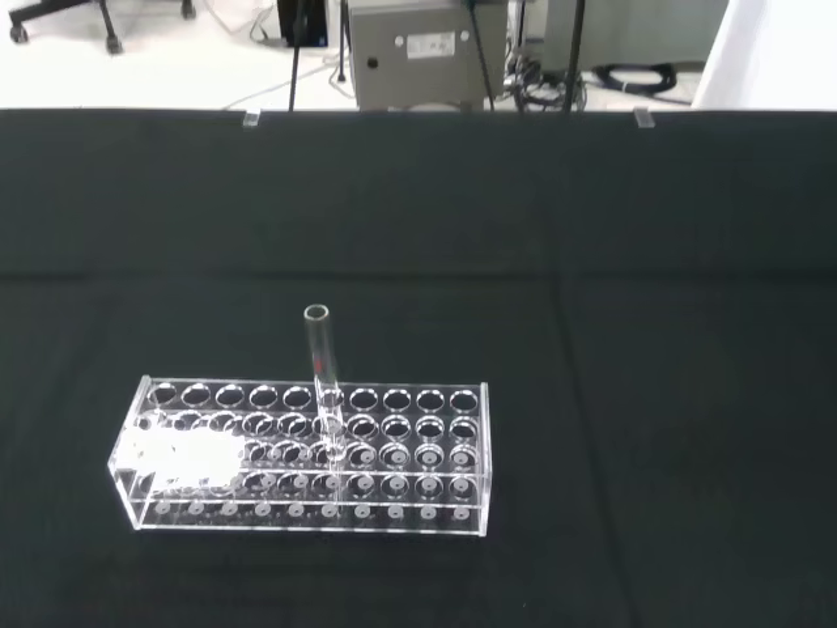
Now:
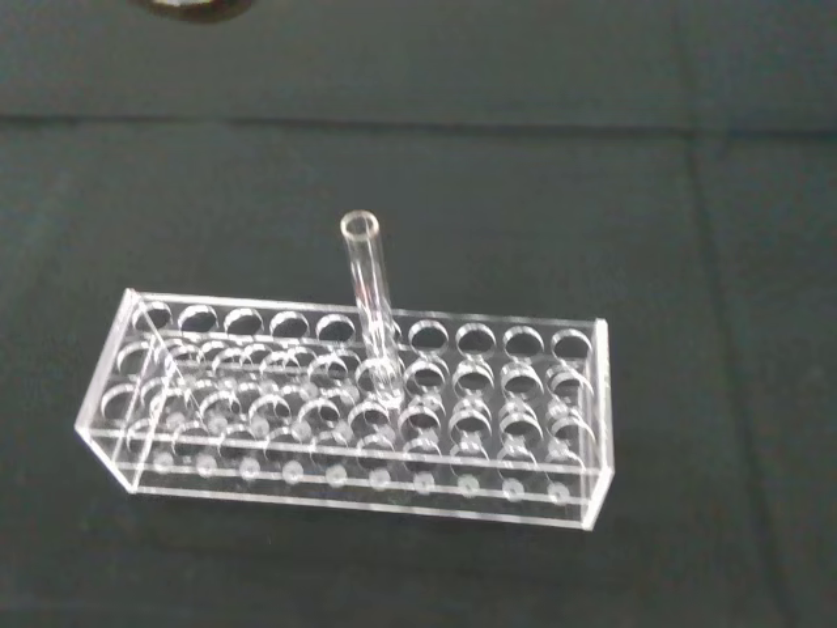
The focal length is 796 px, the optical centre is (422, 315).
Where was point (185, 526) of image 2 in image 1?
[179, 554]
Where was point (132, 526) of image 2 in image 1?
[138, 556]
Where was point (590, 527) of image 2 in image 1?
[484, 533]
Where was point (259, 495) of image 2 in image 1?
[236, 524]
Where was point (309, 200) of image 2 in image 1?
[271, 325]
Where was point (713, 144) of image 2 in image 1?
[569, 281]
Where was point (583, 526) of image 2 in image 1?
[479, 533]
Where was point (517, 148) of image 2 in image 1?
[427, 286]
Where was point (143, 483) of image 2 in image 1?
[146, 520]
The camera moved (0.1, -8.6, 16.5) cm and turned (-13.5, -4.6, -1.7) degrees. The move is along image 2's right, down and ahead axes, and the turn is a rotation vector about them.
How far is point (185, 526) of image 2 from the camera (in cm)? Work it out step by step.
Same point in image 1: (179, 554)
Lens distortion: small
With the camera's turn undone = (179, 554) rotated by (13.5, 4.6, 1.7) degrees = (252, 351)
Shift in y = 351 - 526 = -175 px
Pixels from centre = 351 - 315 = 36 px
Depth = (focal length · move down - pixels from centre · move ahead) / shift = (796 · (-8.6) - 36 · 16.5) / (-175) = (-6845.6 - 594) / (-175) = -7439.6 / (-175) = 42.5 cm
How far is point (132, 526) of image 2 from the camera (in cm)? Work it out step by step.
Same point in image 1: (138, 556)
Lens distortion: small
With the camera's turn undone = (138, 556) rotated by (13.5, 4.6, 1.7) degrees = (214, 351)
Shift in y = 351 - 526 = -175 px
Pixels from centre = 351 - 315 = 36 px
Depth = (focal length · move down - pixels from centre · move ahead) / shift = (796 · (-8.6) - 36 · 16.5) / (-175) = (-6845.6 - 594) / (-175) = -7439.6 / (-175) = 42.5 cm
